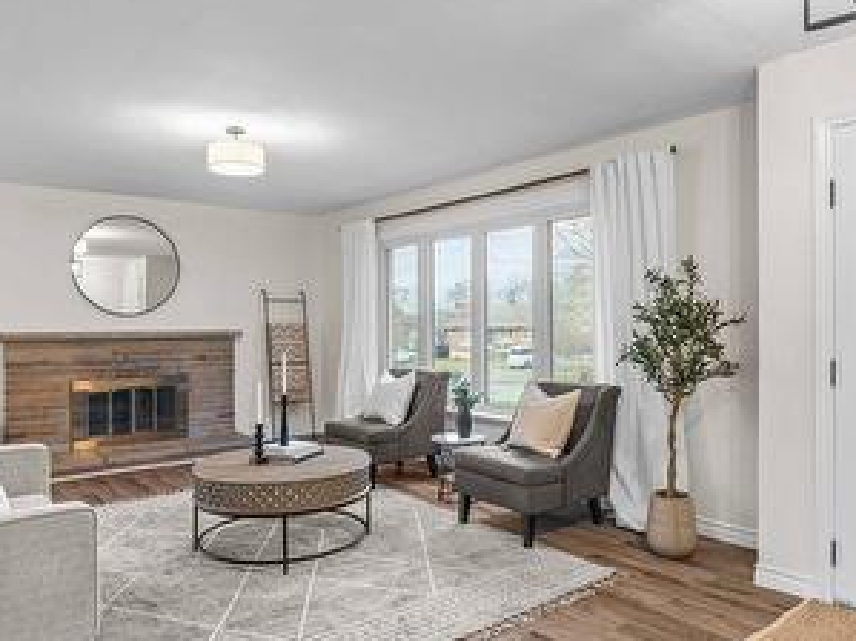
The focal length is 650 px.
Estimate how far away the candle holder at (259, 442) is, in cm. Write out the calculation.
Endpoints: (256, 421), (258, 463)
True size ≈ 23.1 cm
Size in the image = √((258 - 256)² + (463 - 421)²) = 42 px
Depth = focal length · true size / size in the image = 650 · 23.1 / 42 = 357.5 cm
